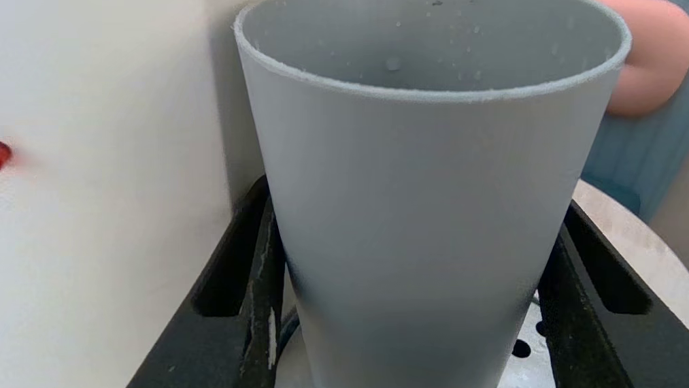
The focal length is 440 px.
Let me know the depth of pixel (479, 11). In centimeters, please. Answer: About 11.5 centimeters from the camera.
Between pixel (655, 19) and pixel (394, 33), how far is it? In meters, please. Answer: Best guess: 0.894 meters.
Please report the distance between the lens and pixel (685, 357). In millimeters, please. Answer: 71 millimeters or so.
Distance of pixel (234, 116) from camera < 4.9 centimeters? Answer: no
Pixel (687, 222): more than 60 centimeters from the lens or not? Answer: yes
